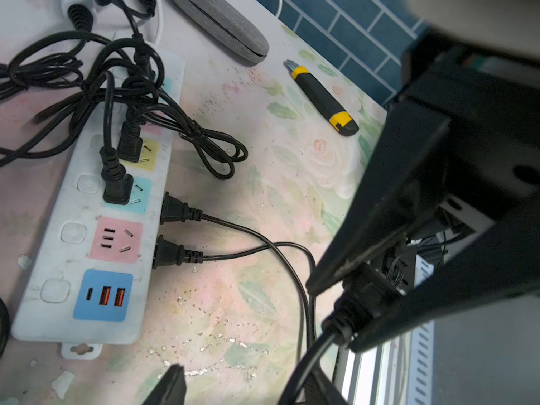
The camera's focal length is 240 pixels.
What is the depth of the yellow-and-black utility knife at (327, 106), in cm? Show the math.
Actual span ≈ 16.4 cm
Endpoints: (285, 61), (353, 134)
Span in the image = sqrt((353 - 285)^2 + (134 - 61)^2) = 100 px
Depth = focal length * actual span / span in the image = 240 * 16.4 / 100 = 39.4 cm
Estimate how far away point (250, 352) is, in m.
0.23
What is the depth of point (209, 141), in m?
0.24
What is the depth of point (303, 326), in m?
0.26
